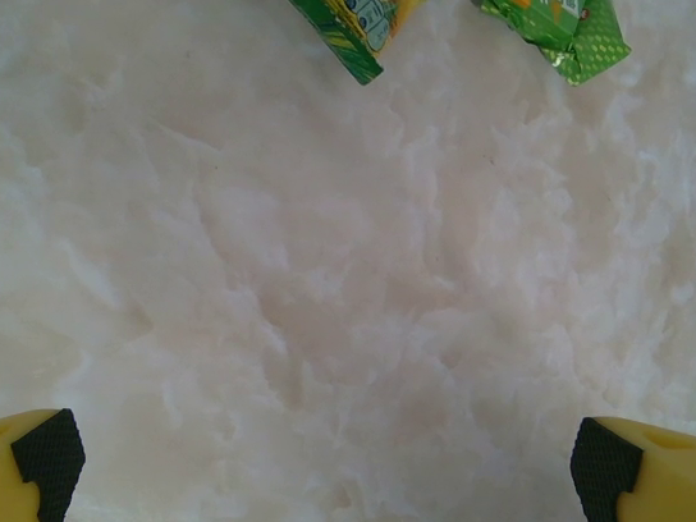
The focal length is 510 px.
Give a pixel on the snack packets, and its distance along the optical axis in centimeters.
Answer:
(555, 8), 23.2 centimeters

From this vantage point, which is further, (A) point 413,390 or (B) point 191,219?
(A) point 413,390

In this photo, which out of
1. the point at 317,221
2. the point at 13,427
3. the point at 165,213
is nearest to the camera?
the point at 13,427

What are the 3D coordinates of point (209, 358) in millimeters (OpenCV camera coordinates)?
(-53, 37, 190)

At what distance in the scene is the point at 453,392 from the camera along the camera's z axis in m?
0.25

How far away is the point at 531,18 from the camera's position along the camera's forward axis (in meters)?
0.23

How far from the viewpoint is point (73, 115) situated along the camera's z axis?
160 millimetres

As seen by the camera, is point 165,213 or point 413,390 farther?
point 413,390

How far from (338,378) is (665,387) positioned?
0.25m

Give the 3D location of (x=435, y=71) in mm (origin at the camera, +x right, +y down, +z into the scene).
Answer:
(39, -85, 227)

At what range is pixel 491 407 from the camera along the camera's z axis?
26.4cm

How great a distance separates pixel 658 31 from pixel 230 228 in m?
0.28

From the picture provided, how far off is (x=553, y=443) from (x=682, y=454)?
0.24 metres

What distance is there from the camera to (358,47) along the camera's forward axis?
0.18 meters

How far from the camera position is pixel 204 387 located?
19.0 cm

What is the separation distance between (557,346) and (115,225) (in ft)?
0.77

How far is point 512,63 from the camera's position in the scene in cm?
24.8

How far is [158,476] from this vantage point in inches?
7.27
